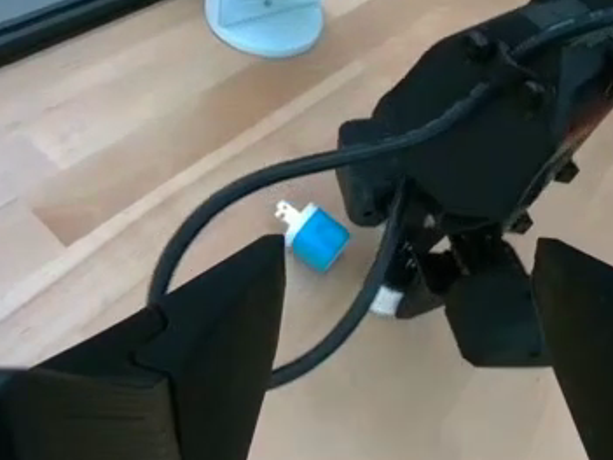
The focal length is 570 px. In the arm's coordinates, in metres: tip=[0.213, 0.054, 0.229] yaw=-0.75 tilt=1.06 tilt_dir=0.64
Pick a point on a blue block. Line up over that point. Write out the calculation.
Blue block: at (318, 238)
Going straight down, the gripper lands: below the image
Offset right in the image ≈ 0.033 m
Offset up in the image ≈ 0.133 m
Image right, in the arm's axes = (cos(yaw), sin(yaw)) = (cos(-0.75), sin(-0.75)) = (0.732, -0.682)
Image up, in the arm's axes = (-sin(yaw), cos(yaw)) = (0.682, 0.732)
Move = offset right × image right + offset up × image up = 0.033 × (0.732, -0.682) + 0.133 × (0.682, 0.732) = (0.115, 0.075) m
New position = tip + move = (0.213, 0.054) + (0.115, 0.075) = (0.328, 0.129) m
Length of the move = √(0.115² + 0.075²) = 0.137 m
Lined up to begin with (within 0.02 m)? 0.137 ≥ 0.02, so no
